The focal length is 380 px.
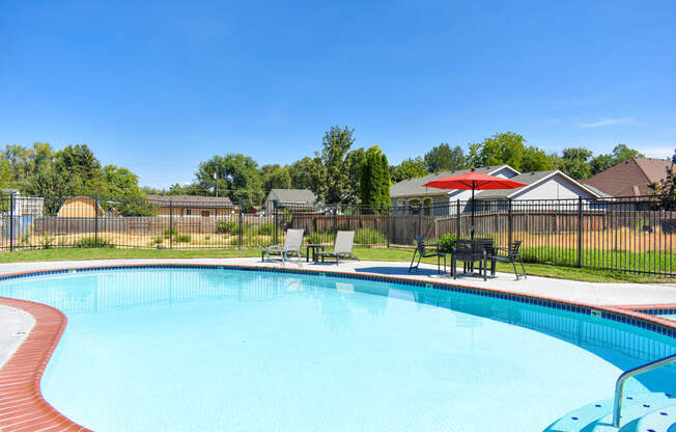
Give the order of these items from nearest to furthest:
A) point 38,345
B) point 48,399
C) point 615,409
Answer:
point 615,409, point 48,399, point 38,345

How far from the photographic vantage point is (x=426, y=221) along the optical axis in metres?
17.1

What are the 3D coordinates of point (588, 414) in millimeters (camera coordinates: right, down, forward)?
(2037, 1616, 3105)

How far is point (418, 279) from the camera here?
8.58m

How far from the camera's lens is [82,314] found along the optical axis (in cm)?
657

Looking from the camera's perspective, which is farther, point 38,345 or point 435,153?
point 435,153

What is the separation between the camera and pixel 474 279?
8531 millimetres

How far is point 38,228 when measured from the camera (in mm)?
21703

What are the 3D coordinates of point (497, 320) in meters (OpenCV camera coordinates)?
(2.59, 1.69, 6.20)

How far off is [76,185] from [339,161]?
29.8 meters

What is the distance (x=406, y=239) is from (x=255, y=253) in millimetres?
7069

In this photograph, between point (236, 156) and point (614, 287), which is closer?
point (614, 287)

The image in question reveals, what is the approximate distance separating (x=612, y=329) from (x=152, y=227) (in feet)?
80.4

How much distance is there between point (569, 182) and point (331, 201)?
18692 millimetres

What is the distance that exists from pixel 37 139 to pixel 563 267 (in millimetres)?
77919

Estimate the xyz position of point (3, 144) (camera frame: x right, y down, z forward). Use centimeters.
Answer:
(-5071, -1077, 5788)

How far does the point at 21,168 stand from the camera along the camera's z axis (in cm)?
6169

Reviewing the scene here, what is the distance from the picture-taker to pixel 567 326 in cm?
570

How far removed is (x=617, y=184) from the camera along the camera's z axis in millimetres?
33594

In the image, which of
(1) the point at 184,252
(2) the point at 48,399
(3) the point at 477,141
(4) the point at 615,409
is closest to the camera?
(4) the point at 615,409

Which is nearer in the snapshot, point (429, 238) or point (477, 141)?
point (429, 238)

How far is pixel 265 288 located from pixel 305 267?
1958 mm

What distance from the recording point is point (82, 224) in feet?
79.7
